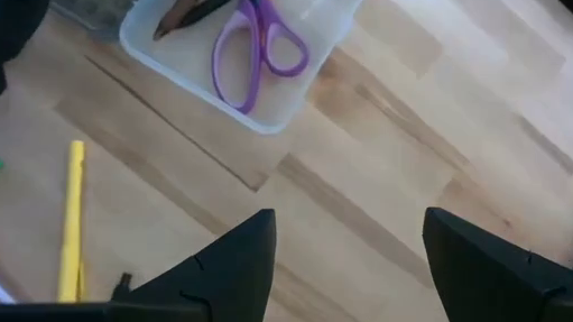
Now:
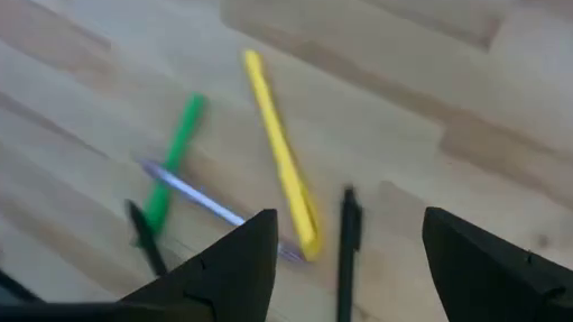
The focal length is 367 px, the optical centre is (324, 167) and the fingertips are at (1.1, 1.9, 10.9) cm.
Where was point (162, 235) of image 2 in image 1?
out of view
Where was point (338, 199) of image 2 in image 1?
[114, 283]
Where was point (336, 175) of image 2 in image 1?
[119, 261]
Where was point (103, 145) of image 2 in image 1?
out of view
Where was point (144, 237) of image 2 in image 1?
out of view
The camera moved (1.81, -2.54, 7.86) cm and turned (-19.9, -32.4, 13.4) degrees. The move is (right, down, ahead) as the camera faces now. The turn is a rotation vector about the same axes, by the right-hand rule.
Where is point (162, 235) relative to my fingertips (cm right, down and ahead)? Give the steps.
In image 1: out of view, so can't triangulate
Estimated depth ≈ 29.4 cm
Right of the camera = (x − centre x) × depth / focal length = (162 − 324) × 29.4 / 367 = -13.0 cm
Down from the camera = (y − centre y) × depth / focal length = (235 − 167) × 29.4 / 367 = 5.4 cm
Offset = (right, down, depth) − fingertips = (-13.0, 5.4, 29.4) − (1.1, 1.9, 10.9) = (-14.1, 3.5, 18.5) cm
Between the fingers? no
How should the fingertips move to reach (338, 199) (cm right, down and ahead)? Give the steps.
In image 1: (114, 283)
Lens distortion: small
Corrected for the turn = (114, 283) rotated by (19.9, 32.4, -13.4) degrees = (358, 160)
Disparity in y = 160 − 199 = -39 px
Pixels from centre = 160 − 167 = -7 px
Depth = (focal length × move down − pixels from centre × move ahead) / disparity = (367 × (-2.54) − (-7) × 7.86) / (-39) = (-932.18 − (-55.02)) / (-39) = -877.16 / (-39) = 22.5 cm
Right of the camera = (x − centre x) × depth / focal length = (338 − 324) × 22.5 / 367 = 0.9 cm
Down from the camera = (y − centre y) × depth / focal length = (199 − 167) × 22.5 / 367 = 2.0 cm
Offset = (right, down, depth) − fingertips = (0.9, 2.0, 22.5) − (1.1, 1.9, 10.9) = (-0.2, 0.1, 11.6) cm
Between the fingers? no
